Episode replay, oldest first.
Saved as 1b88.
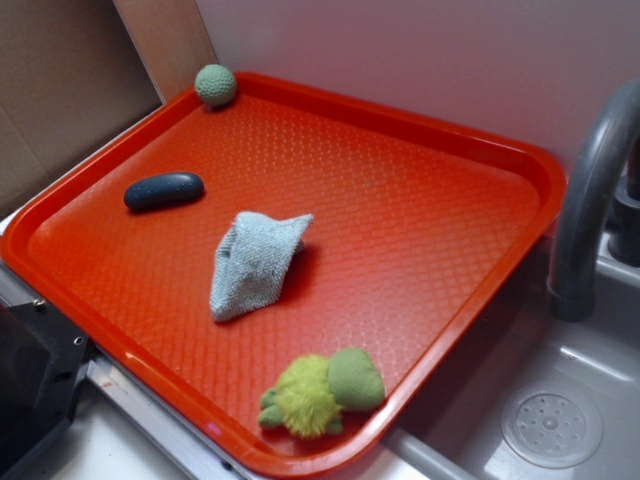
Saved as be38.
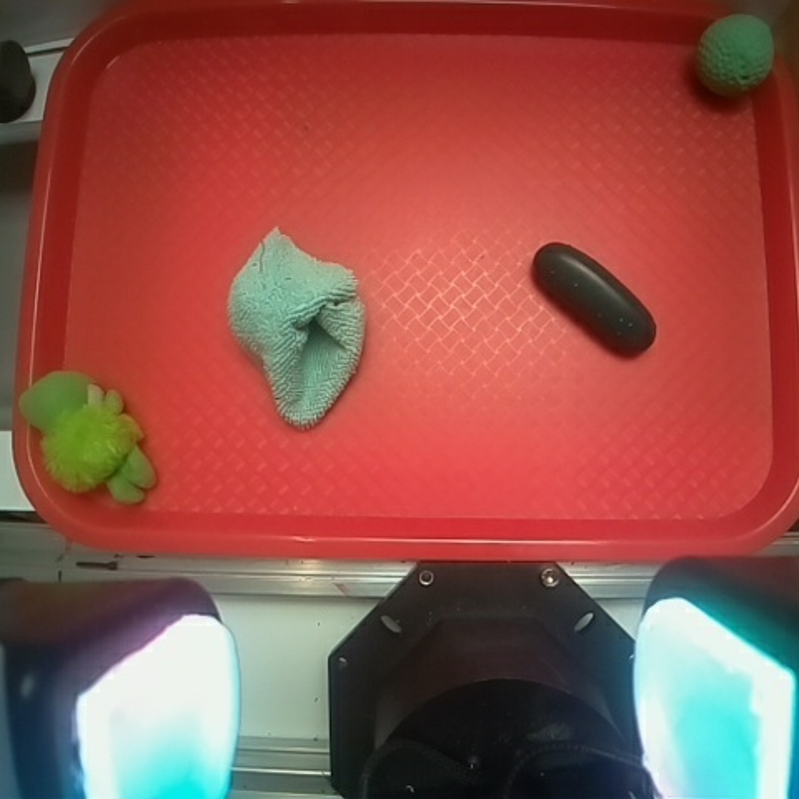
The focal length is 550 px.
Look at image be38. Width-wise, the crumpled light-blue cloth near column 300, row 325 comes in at seventy-three millimetres.
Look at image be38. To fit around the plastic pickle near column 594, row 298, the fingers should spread twenty-nine millimetres.
